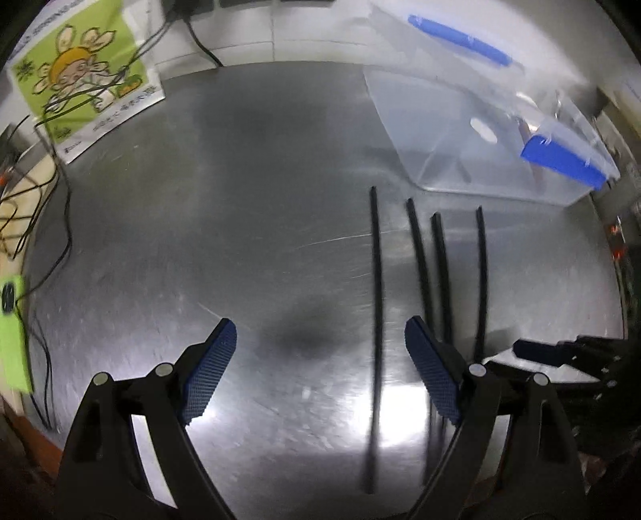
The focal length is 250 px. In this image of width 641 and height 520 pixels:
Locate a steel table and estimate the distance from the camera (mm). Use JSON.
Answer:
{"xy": [240, 199], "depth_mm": 194}

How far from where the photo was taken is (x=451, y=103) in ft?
0.941

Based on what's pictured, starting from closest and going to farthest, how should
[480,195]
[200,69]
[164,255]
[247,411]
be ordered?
[247,411], [164,255], [480,195], [200,69]

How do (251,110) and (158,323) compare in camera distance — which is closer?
(158,323)

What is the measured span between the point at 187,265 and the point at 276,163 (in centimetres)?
11.8

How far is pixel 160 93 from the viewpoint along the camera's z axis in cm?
25.0

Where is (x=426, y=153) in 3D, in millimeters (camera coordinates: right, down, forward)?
(116, -113, 234)

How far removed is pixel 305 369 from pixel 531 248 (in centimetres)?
27.2

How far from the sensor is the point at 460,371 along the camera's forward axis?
6.9cm

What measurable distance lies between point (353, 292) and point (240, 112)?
0.764ft

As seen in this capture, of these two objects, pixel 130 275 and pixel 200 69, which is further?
pixel 200 69

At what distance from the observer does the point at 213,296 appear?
164 millimetres

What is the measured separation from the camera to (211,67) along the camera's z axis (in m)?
0.292

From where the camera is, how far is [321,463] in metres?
0.127

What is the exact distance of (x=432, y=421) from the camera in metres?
0.141

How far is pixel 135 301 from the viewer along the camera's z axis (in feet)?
0.509

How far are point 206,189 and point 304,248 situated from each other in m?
0.105

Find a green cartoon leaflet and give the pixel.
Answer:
(80, 80)

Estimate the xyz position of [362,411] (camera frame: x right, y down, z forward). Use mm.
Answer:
(30, 106, 144)
